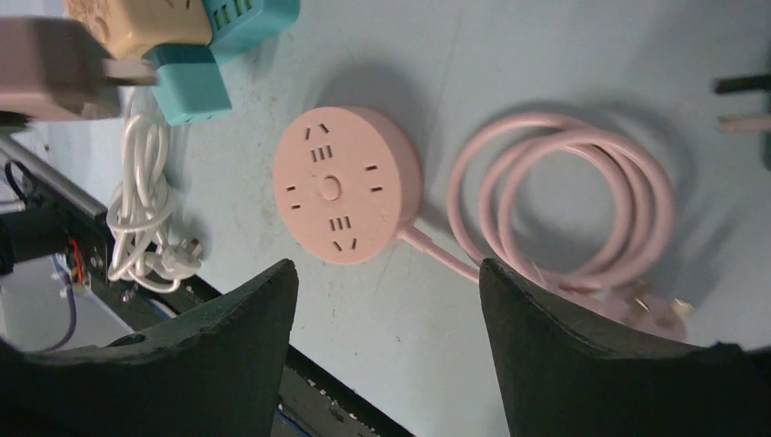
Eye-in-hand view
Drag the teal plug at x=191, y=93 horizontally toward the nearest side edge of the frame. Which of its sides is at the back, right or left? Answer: right
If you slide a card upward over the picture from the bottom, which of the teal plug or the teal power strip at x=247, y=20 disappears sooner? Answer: the teal plug
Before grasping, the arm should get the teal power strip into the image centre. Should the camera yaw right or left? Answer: left
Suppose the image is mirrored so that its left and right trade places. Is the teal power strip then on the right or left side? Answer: right
